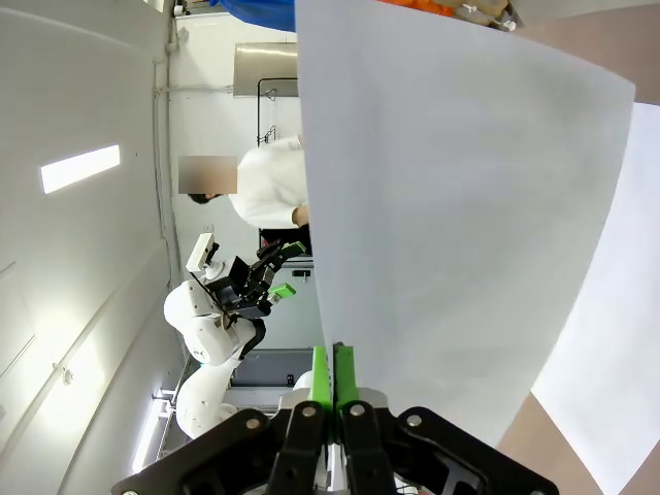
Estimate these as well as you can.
<question>Estimate the distance that separates the spot at [103, 292] and the spot at [394, 435]. Measure in cm.</question>
<answer>310.9</answer>
<question>Of the spot at [443, 358] and the spot at [528, 87], which has the smaller depth?</question>
<answer>spot at [528, 87]</answer>
<question>Order the spot at [597, 102] and the spot at [197, 150] by distance to the camera: which is closest?</question>
<answer>spot at [597, 102]</answer>
<question>closest to cam between the spot at [488, 271] and the spot at [103, 292]?</question>
<answer>spot at [488, 271]</answer>
<question>Estimate how far from the lens the spot at [394, 435] is. Measure in cm.</question>
<answer>9.4</answer>
<question>Judging from the image, how far is the spot at [443, 358] from the spot at [528, 87] in cm?</question>
<answer>12.7</answer>
